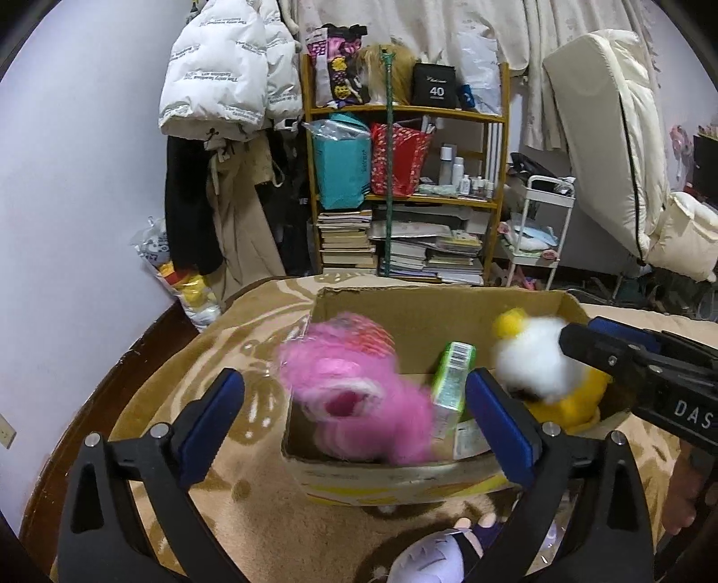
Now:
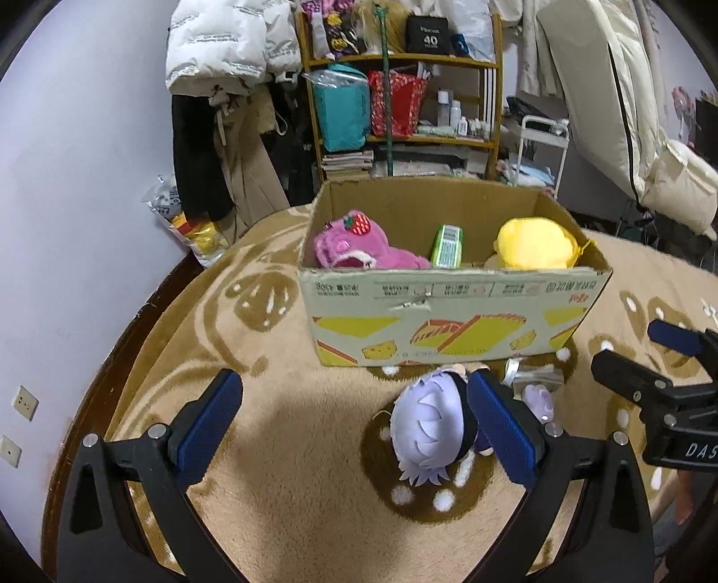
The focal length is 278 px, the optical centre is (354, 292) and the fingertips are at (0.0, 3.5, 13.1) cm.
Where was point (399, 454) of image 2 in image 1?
out of view
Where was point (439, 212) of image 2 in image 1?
[448, 325]
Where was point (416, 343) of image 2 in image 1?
[420, 496]
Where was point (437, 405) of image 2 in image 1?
[439, 574]
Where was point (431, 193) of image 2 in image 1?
[443, 306]
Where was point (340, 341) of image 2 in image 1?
[333, 495]
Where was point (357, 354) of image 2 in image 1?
[352, 501]
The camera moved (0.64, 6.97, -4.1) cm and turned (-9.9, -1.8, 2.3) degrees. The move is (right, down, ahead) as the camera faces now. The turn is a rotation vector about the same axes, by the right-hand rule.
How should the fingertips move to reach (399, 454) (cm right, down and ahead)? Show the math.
In image 1: out of view, so can't triangulate
Depth by eye ≈ 14.8 cm
Right of the camera ≈ 2.8 cm
Down from the camera ≈ 10.0 cm
Offset = (right, down, depth) − fingertips = (2.8, 10.0, 14.8) − (0.0, 3.5, 13.1) = (2.8, 6.5, 1.7) cm
Between the fingers? no
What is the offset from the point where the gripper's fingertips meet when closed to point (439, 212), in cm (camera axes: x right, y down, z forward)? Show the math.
In image 1: (448, 325)
Lens distortion: too large to triangulate
Depth by eye ≈ 27.9 cm
Right of the camera ≈ 9.1 cm
Down from the camera ≈ -8.6 cm
Offset = (right, down, depth) − fingertips = (9.1, -8.6, 27.9) − (0.0, 3.5, 13.1) = (9.1, -12.1, 14.8) cm
Between the fingers? no
